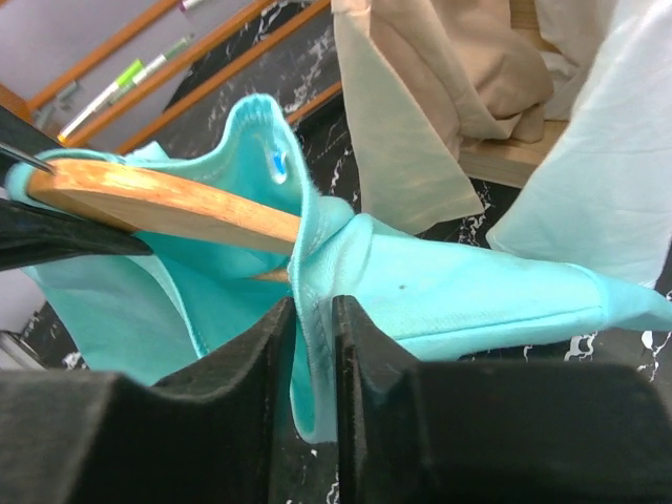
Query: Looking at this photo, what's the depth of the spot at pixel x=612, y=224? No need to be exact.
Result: It's 20cm away.
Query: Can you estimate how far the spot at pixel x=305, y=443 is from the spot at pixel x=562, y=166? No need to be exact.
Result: Roughly 38cm.
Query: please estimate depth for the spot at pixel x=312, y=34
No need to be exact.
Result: It's roughly 66cm from the lens.
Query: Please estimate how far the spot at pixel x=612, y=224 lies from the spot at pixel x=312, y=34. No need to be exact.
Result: Somewhere around 60cm.
